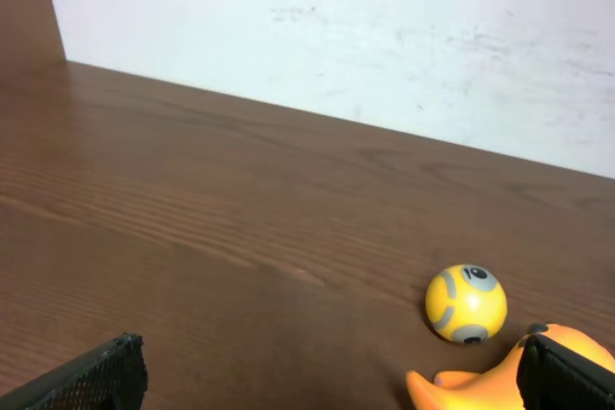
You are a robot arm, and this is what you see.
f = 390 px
For a grab at the centre of this view, which way should the robot correct to get the orange-yellow toy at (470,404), right or left? Answer: right
Would the orange-yellow toy be on the right or left hand side of a person facing the camera head-on? Answer: left
Would the yellow ball have a bigger row number than the orange-yellow toy in an image array where row 0 is the top? Answer: no
In the camera's view, shifting the gripper which way, right or left, would widen the sideways gap to the yellow ball? Answer: left
After a quarter turn to the left, which edge would the yellow ball be closer to, the bottom or top? Answer: top
